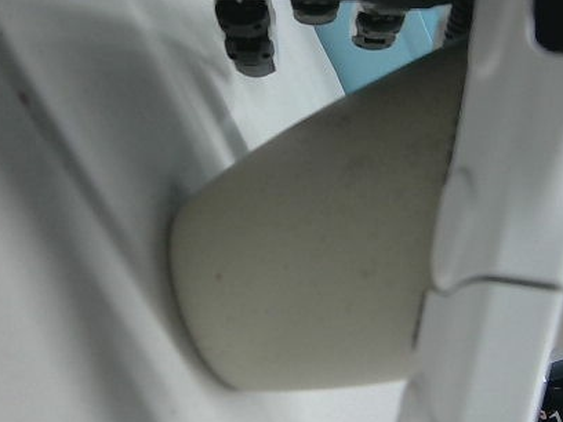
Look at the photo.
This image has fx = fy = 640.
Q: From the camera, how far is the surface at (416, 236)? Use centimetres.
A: Maybe 13.1 centimetres.
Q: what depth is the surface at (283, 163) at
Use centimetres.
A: I'd say 14.8 centimetres.
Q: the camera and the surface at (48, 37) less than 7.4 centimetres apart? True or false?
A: False
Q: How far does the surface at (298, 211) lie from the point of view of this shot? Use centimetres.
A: It's about 14.1 centimetres away.
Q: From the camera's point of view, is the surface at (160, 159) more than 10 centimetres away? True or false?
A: True
